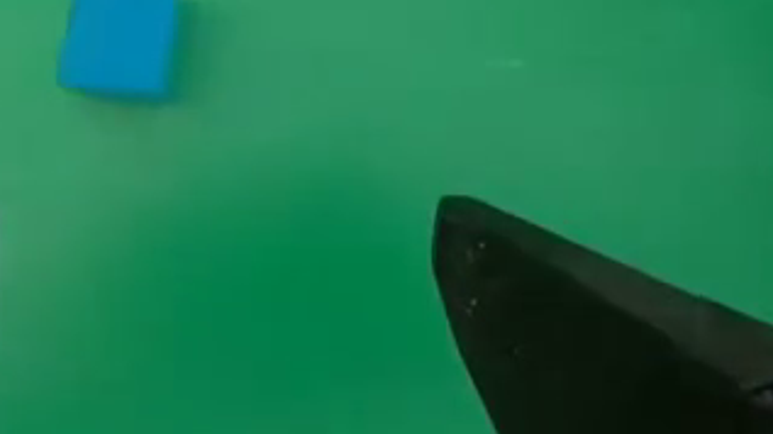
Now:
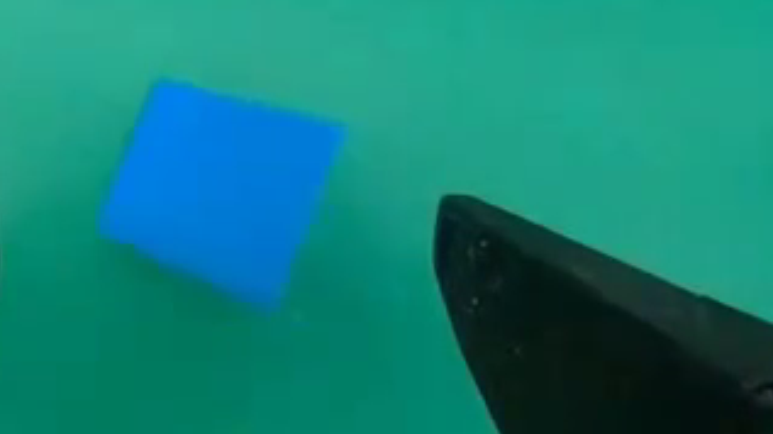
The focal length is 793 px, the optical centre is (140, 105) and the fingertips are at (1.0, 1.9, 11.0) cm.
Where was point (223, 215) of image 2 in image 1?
[124, 47]
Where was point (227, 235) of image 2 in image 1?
[129, 57]
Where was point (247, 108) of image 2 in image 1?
out of view
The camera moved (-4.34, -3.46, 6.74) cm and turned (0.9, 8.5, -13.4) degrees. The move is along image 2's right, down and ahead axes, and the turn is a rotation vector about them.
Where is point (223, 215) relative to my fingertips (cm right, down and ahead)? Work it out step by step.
Match in image 1: (124, 47)
Lens distortion: small
Corrected for the turn = (124, 47) rotated by (-0.9, -8.5, 13.4) degrees = (19, 43)
Shift in x = 19 − 223 = -204 px
Pixels from centre = 19 − 140 = -121 px
Depth = (focal length × move right − pixels from centre × move ahead) / shift = (793 × (-4.34) − (-121) × 6.74) / (-204) = (-3441.62 − (-815.54)) / (-204) = -2626.08 / (-204) = 12.9 cm
Right of the camera = (x − centre x) × depth / focal length = (223 − 140) × 12.9 / 793 = 1.4 cm
Down from the camera = (y − centre y) × depth / focal length = (215 − 105) × 12.9 / 793 = 1.8 cm
Offset = (right, down, depth) − fingertips = (1.4, 1.8, 12.9) − (1.0, 1.9, 11.0) = (0.4, -0.1, 1.9) cm
Between the fingers? no
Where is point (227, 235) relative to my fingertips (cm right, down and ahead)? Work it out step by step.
Match in image 1: (129, 57)
Lens distortion: small
Corrected for the turn = (129, 57) rotated by (-0.9, -8.5, 13.4) degrees = (22, 54)
Shift in x = 22 − 227 = -205 px
Pixels from centre = 22 − 140 = -118 px
Depth = (focal length × move right − pixels from centre × move ahead) / shift = (793 × (-4.34) − (-118) × 6.74) / (-205) = (-3441.62 − (-795.32)) / (-205) = -2646.3 / (-205) = 12.9 cm
Right of the camera = (x − centre x) × depth / focal length = (227 − 140) × 12.9 / 793 = 1.4 cm
Down from the camera = (y − centre y) × depth / focal length = (235 − 105) × 12.9 / 793 = 2.1 cm
Offset = (right, down, depth) − fingertips = (1.4, 2.1, 12.9) − (1.0, 1.9, 11.0) = (0.4, 0.2, 1.9) cm
Between the fingers? no
